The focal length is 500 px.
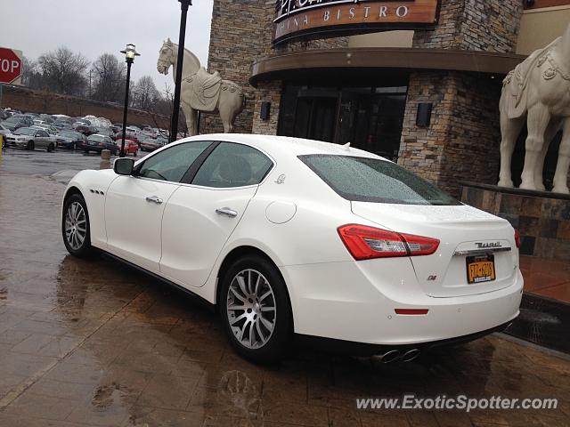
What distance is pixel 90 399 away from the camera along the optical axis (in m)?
2.79

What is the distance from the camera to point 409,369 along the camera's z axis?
3686 mm

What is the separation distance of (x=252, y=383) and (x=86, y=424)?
101cm

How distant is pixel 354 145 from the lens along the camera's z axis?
1359cm

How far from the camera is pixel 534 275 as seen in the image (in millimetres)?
7285

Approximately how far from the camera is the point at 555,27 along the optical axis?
12.2 meters

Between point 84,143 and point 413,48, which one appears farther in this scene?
point 84,143

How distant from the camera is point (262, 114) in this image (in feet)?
49.6

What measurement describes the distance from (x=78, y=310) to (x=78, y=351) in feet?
2.63

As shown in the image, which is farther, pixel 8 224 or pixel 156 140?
pixel 156 140

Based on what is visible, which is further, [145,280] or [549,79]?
[549,79]

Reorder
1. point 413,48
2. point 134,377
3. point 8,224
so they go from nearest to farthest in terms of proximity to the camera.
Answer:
point 134,377
point 8,224
point 413,48

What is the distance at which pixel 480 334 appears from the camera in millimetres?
3209

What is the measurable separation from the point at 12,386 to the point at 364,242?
7.05ft

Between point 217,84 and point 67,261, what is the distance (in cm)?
1181

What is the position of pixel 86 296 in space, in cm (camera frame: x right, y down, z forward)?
(-175, 74, 445)

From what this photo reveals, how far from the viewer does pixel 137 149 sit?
4303 centimetres

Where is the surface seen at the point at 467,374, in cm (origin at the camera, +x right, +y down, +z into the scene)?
(134, 118, 371)

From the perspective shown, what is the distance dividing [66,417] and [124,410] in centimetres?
29

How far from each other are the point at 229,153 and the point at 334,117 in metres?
10.0

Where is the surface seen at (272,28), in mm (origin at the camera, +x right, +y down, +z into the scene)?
(-420, -6006, 16375)

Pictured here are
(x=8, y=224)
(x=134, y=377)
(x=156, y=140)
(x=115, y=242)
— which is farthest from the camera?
(x=156, y=140)

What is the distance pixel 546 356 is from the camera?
13.8 feet
